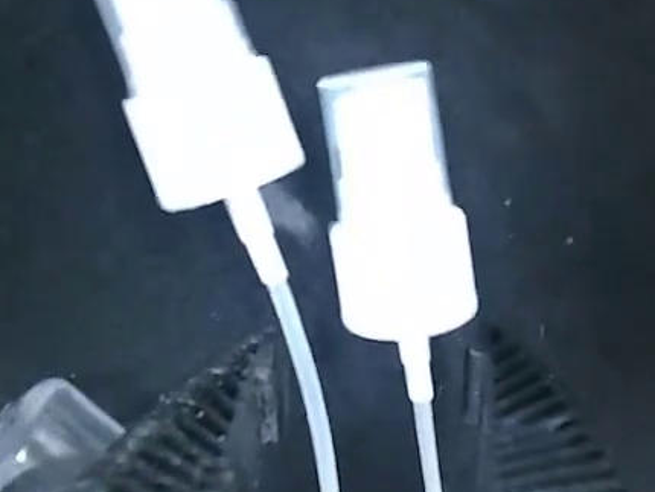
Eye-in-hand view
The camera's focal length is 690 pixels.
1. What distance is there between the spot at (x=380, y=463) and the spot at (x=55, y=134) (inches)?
3.4 inches
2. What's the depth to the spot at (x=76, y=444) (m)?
0.129 metres
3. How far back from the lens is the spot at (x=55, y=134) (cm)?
11.5 centimetres
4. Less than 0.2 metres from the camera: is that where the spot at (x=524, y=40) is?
yes
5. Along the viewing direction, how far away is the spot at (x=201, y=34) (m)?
0.103 metres
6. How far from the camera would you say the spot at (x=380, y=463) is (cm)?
14.0 centimetres
